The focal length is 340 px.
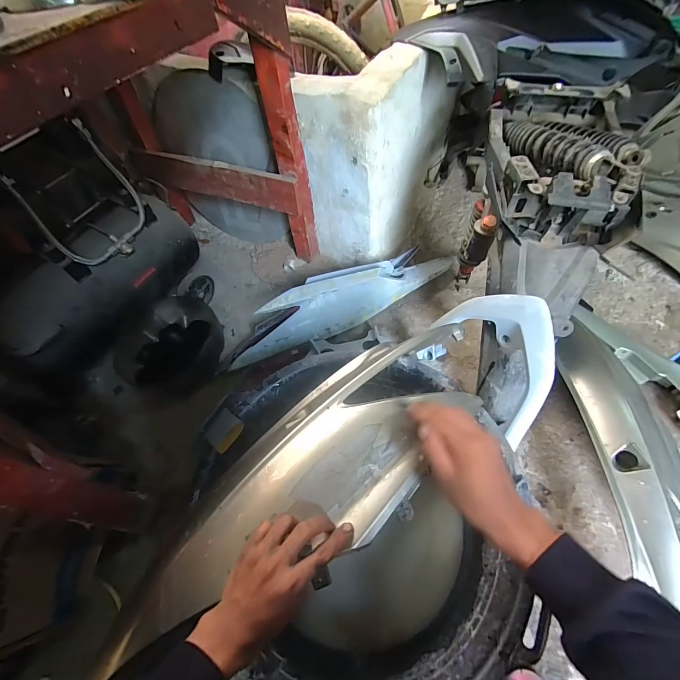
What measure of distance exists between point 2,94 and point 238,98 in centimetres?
59.9

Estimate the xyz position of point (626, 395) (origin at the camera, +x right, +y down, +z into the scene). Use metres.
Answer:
(0.531, 0.103, 0.624)

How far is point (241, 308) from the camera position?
3.237 feet

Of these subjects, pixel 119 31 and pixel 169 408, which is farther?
pixel 169 408

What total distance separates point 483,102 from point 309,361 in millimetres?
1020

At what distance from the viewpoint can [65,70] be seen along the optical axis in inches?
13.11

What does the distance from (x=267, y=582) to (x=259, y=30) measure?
0.753 meters

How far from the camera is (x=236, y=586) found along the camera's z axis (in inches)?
13.38

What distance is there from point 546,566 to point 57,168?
0.931 metres

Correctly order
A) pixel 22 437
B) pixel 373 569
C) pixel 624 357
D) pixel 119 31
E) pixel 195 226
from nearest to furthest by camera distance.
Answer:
pixel 119 31 < pixel 22 437 < pixel 373 569 < pixel 624 357 < pixel 195 226

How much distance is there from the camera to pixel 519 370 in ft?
2.244

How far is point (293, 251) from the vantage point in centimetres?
100.8

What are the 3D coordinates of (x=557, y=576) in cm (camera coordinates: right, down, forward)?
(18.5, 20.1, 28.6)

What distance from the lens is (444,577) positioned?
516 mm

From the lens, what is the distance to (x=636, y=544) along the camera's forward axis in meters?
0.520

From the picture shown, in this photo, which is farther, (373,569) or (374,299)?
(374,299)

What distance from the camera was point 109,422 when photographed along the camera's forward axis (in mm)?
818

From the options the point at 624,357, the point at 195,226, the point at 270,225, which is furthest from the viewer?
the point at 195,226

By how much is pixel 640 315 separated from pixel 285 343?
3.016 feet

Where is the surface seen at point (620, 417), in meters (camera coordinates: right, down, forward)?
(0.505, 0.141, 0.607)

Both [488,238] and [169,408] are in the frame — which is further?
[169,408]

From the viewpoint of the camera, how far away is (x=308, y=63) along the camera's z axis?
4.614 ft

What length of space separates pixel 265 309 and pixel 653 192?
1.280m
